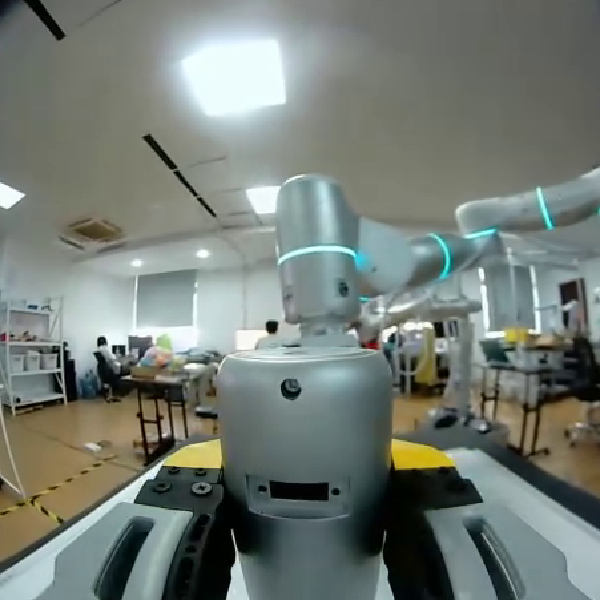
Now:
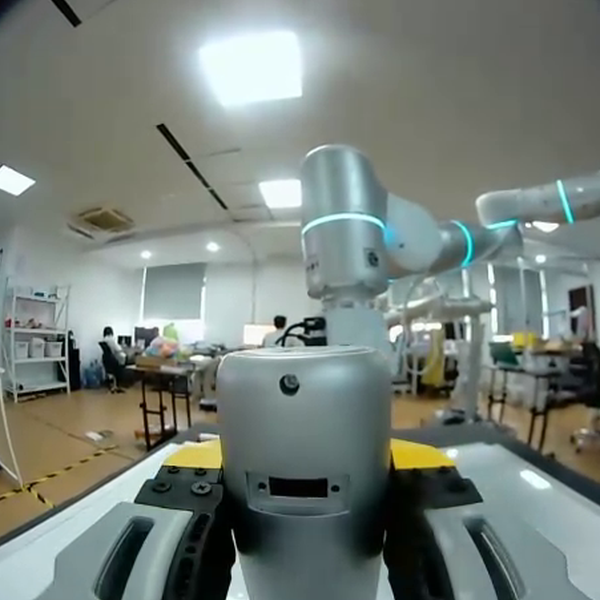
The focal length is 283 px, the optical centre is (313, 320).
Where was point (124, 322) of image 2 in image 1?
[117, 331]
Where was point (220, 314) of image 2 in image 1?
[212, 320]
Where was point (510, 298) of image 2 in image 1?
[500, 295]
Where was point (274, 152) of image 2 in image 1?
[260, 159]
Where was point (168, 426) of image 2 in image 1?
[165, 434]
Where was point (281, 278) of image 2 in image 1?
[271, 283]
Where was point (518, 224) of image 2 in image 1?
[498, 232]
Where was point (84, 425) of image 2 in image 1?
[82, 435]
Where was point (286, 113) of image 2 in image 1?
[271, 120]
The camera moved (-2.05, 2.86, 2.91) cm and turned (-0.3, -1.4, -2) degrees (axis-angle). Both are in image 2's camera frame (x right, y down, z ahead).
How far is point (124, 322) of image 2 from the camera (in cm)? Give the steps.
Match in image 1: (117, 331)
Lens distortion: too large to triangulate
Depth ≈ 473.1 cm
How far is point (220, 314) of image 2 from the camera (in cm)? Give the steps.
Match in image 1: (212, 320)
Lens distortion: small
Without the rotation = (212, 320) rotated by (0.3, 1.4, 2) degrees = (220, 315)
Parallax in y = 315 - 314 = 1 px, too small to triangulate
Depth ≈ 477.0 cm
